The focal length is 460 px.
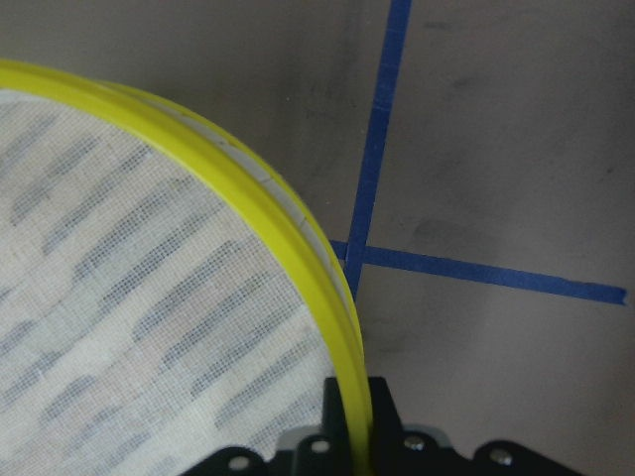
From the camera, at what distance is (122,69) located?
230 mm

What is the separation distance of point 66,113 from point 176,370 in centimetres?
9.5

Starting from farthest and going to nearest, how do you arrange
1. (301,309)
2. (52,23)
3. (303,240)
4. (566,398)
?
(566,398)
(52,23)
(301,309)
(303,240)

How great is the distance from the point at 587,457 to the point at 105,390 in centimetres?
27.9

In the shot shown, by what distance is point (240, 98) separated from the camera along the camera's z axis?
233 millimetres

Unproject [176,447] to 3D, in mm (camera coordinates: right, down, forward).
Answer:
(-55, 79, 171)

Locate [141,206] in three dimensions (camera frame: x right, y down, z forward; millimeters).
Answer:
(-62, -10, 156)

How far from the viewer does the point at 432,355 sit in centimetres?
26.5

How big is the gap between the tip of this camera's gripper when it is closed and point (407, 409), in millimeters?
127

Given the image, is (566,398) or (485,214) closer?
(485,214)

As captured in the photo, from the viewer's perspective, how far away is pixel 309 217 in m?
0.131

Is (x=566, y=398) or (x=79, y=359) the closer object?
(x=79, y=359)

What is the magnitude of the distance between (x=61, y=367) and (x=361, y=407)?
116 millimetres

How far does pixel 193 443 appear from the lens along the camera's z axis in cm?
16.9

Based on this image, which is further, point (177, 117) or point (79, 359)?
point (79, 359)

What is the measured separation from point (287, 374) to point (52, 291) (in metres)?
0.089

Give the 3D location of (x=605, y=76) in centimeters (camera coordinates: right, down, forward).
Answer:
(14.3, -8.0, 23.1)

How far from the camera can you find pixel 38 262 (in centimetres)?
16.1

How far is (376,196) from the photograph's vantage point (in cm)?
24.4

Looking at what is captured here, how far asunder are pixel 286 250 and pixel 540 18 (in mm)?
194

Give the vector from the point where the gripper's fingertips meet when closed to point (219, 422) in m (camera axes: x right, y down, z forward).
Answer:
(-0.049, 0.008, 0.007)

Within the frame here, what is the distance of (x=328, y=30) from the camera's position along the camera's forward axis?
8.89 inches

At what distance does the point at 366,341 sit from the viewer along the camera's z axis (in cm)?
26.3

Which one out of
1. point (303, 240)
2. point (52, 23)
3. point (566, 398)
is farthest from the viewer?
point (566, 398)

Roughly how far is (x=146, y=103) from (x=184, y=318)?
7.8cm

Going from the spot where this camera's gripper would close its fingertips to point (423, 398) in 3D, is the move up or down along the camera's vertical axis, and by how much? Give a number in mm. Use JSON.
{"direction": "down", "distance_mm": 37}

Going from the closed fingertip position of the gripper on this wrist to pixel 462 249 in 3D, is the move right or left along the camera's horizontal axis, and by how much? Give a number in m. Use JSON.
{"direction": "right", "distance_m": 0.065}
